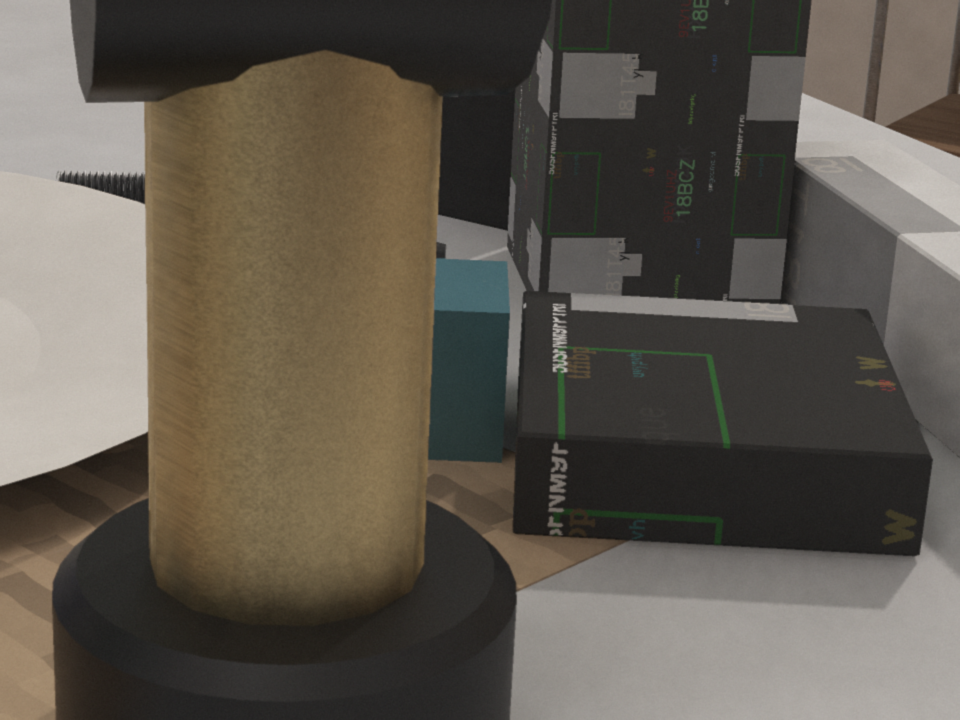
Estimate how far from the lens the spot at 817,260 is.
The distance from the camera to the spot at 817,260 is 56 centimeters.
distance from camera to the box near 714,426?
In this image, the depth of the box near 714,426 is roughly 44 centimeters.
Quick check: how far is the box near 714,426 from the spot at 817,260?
The box near 714,426 and the spot at 817,260 sit about 14 centimeters from each other.
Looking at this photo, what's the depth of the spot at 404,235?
The camera is separated from the spot at 404,235 by 31 centimeters.
